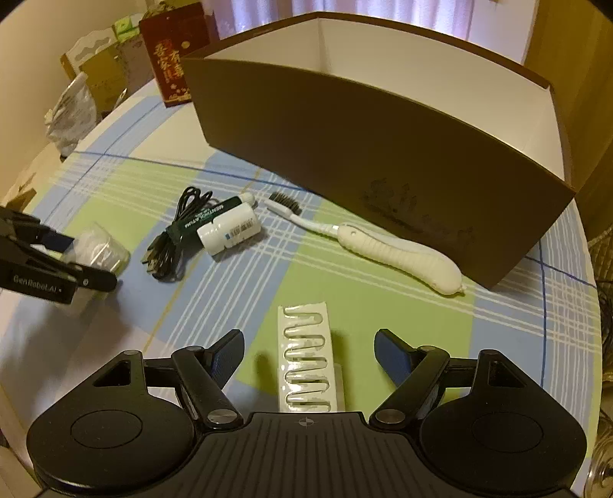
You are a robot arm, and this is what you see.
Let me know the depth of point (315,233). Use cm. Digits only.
24
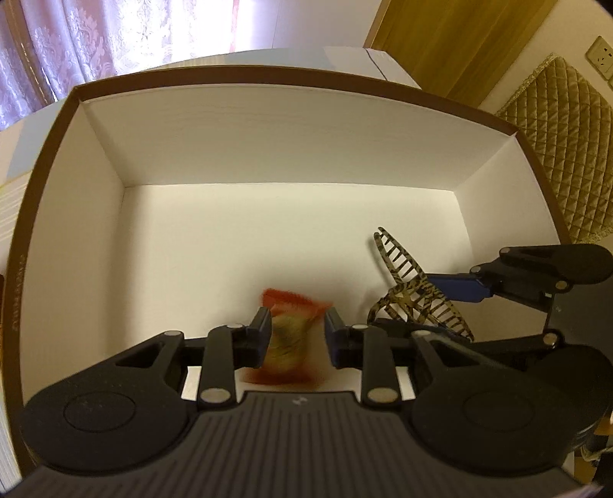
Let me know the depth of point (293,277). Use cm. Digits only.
22
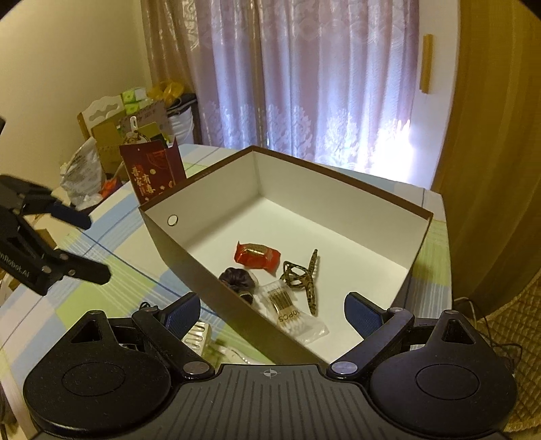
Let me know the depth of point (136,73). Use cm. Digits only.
147
